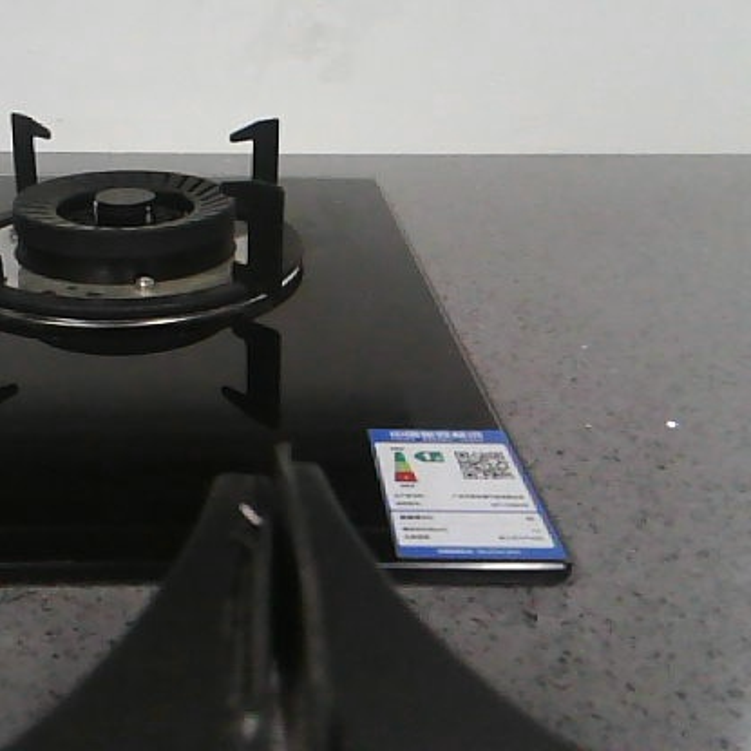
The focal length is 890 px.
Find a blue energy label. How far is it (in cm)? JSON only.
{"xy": [467, 493], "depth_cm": 26.6}
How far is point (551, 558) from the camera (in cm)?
23.9
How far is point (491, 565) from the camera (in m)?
0.239
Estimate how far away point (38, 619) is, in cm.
22.8
